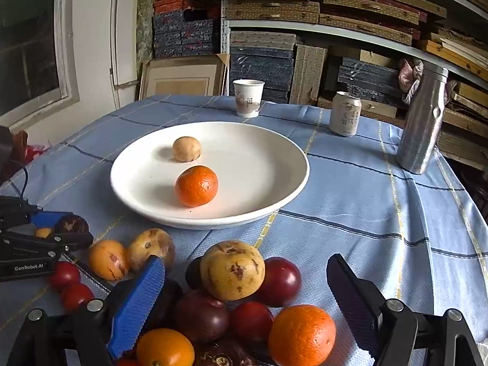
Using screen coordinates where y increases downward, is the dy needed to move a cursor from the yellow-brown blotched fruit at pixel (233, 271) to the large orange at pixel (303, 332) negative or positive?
Positive.
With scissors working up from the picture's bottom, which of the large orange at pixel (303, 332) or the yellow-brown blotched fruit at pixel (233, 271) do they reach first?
The large orange.
